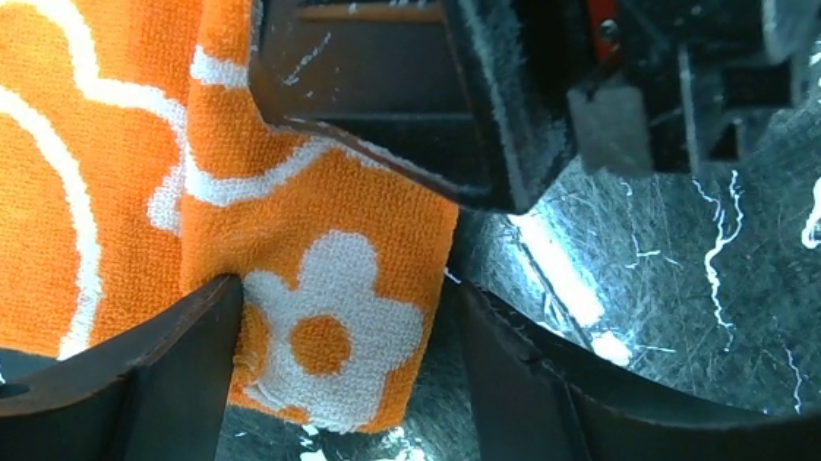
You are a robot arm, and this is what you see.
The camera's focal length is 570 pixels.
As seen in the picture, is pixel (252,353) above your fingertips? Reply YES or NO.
NO.

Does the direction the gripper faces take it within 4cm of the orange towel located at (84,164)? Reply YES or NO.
NO.

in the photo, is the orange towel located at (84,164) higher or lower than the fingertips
Higher.

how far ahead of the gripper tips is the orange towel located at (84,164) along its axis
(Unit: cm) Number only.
2.4

